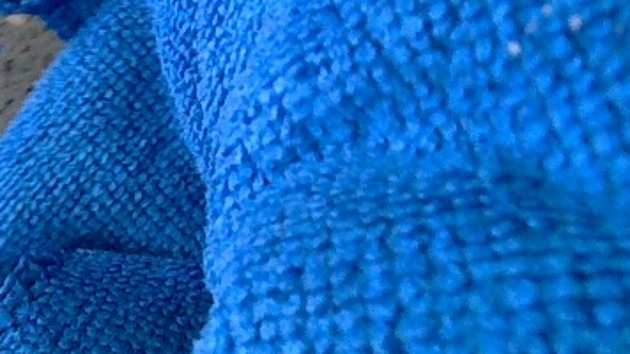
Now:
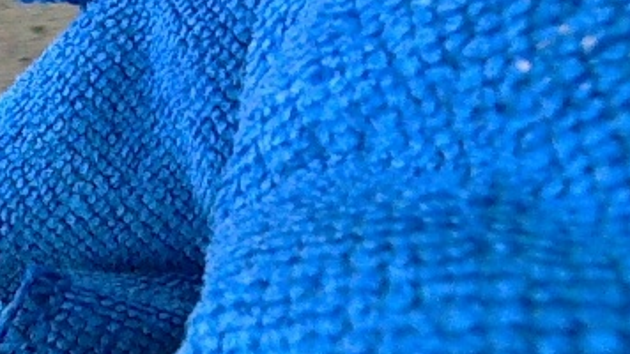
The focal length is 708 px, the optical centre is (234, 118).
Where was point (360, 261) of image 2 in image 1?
moved
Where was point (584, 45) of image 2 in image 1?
moved
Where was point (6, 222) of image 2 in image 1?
moved
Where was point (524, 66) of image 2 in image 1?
moved
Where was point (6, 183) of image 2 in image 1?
moved
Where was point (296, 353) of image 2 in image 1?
moved
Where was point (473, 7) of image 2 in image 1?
moved
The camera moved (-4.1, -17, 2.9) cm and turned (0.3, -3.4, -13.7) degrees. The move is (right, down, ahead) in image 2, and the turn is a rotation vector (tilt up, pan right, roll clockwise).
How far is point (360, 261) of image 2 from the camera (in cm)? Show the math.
Match in image 1: it moved, so can't triangulate
Depth: about 5.9 cm
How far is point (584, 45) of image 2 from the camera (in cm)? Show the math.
Match in image 1: it moved, so can't triangulate
Depth: about 5.7 cm
